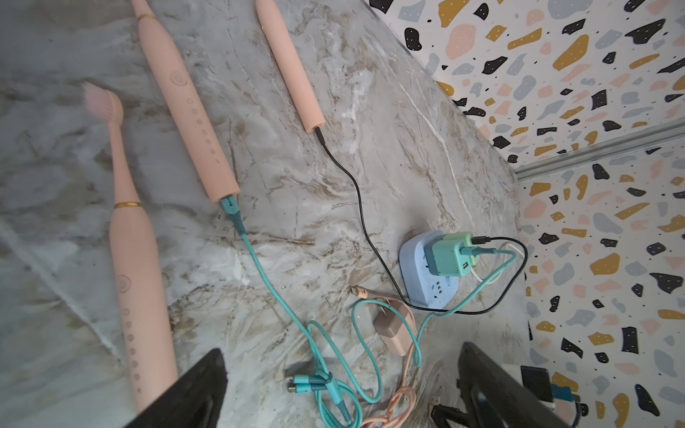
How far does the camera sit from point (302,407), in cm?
About 22.7 centimeters from the camera.

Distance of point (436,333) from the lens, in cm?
I'd estimate 37.1 centimeters.

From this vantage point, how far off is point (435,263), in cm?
The depth is 32.0 centimeters.

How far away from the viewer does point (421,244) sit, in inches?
It's roughly 12.9 inches from the lens.

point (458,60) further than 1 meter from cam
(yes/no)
no

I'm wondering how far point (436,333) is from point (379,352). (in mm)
Somewhere around 127 millimeters.

